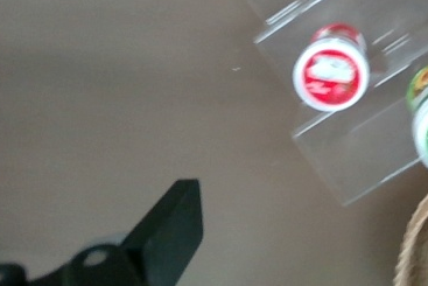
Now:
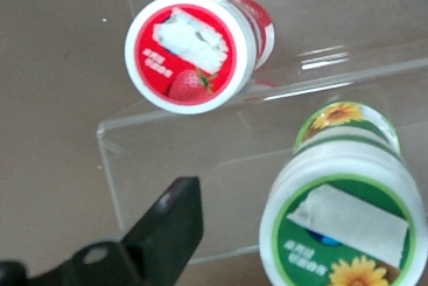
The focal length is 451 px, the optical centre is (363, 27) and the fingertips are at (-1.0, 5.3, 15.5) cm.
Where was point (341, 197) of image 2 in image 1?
out of view
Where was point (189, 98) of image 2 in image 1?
[342, 100]
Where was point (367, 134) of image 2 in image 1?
out of view
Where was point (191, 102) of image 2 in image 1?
[344, 101]
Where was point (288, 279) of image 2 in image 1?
out of view
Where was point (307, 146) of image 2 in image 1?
[421, 101]
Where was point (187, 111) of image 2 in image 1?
[344, 107]
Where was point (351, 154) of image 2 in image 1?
out of view
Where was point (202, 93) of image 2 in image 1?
[348, 95]
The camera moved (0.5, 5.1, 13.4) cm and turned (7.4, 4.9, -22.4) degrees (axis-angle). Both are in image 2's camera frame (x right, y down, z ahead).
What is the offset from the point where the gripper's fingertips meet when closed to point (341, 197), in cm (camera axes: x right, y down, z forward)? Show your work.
Same point in image 1: out of view, so can't triangulate
Depth by eye ≈ 13.9 cm
Right of the camera = (x - centre x) * depth / focal length = (341 - 363) * 13.9 / 451 = -0.7 cm
Down from the camera = (y - centre y) * depth / focal length = (197 - 27) * 13.9 / 451 = 5.2 cm
From the fingertips = (right, down, depth) - fingertips = (-0.7, 5.2, 13.9) - (-1.0, 5.3, 15.5) = (0.3, -0.1, -1.6) cm
Between the fingers? yes
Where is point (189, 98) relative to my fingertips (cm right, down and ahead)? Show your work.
Same point in image 1: (342, 100)
Lens distortion: small
Corrected for the turn = (342, 100) rotated by (-7.4, -4.9, 22.4) degrees = (264, 139)
Parallax in x = 264 - 189 = 75 px
Pixels from centre = 264 - 363 = -99 px
Depth = (focal length * move right - pixels from centre * move ahead) / parallax = (451 * 0.5 - (-99) * 13.4) / 75 = (225.5 - (-1326.6)) / 75 = 1552.1 / 75 = 20.7 cm
Right of the camera = (x - centre x) * depth / focal length = (189 - 363) * 20.7 / 451 = -8.0 cm
Down from the camera = (y - centre y) * depth / focal length = (98 - 27) * 20.7 / 451 = 3.3 cm
From the fingertips = (right, down, depth) - fingertips = (-8.0, 3.3, 20.7) - (-1.0, 5.3, 15.5) = (-7.0, -2.0, 5.2) cm
Between the fingers? no
